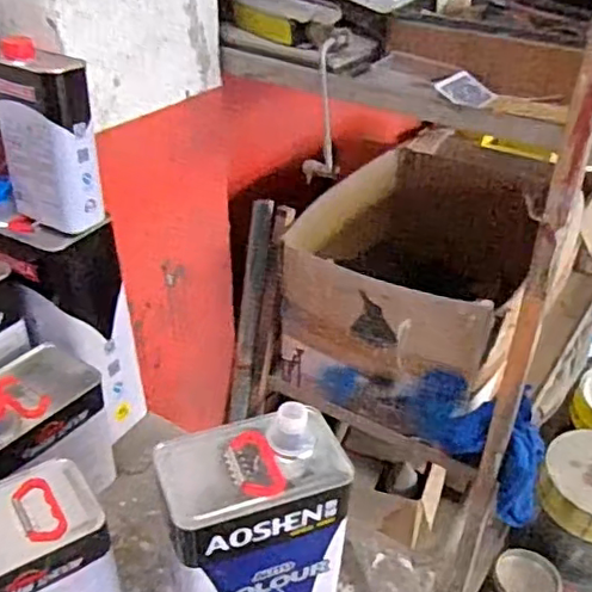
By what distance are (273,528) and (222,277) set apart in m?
0.651

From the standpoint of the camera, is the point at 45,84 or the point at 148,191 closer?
the point at 45,84

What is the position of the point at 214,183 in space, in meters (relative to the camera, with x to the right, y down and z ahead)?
(-0.128, -0.173, 1.084)

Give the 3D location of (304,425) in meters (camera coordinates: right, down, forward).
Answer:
(0.008, 0.119, 0.619)

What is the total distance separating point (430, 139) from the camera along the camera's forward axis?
5.043 feet

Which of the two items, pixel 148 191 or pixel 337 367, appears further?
pixel 337 367

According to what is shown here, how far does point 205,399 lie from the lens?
126.8 cm

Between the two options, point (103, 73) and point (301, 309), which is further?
point (301, 309)

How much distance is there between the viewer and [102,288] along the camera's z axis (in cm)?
87.7

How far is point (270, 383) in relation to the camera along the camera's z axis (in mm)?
1306

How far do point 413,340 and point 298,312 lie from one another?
206mm

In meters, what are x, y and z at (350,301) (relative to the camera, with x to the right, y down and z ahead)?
(0.085, 0.010, 1.094)

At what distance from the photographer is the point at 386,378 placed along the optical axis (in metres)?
1.136

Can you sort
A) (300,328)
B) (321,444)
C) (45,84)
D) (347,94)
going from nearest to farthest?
(321,444)
(45,84)
(347,94)
(300,328)

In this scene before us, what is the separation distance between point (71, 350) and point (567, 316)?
1.007 meters

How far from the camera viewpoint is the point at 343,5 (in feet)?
3.032

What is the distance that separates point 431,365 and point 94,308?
514 mm

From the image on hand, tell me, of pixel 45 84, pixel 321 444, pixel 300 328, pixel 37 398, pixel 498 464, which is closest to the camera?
pixel 321 444

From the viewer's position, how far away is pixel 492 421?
1.031 meters

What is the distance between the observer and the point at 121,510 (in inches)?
34.49

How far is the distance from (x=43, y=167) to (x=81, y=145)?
0.181 feet

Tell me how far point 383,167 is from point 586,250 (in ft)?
1.378

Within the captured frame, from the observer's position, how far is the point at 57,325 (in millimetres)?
849
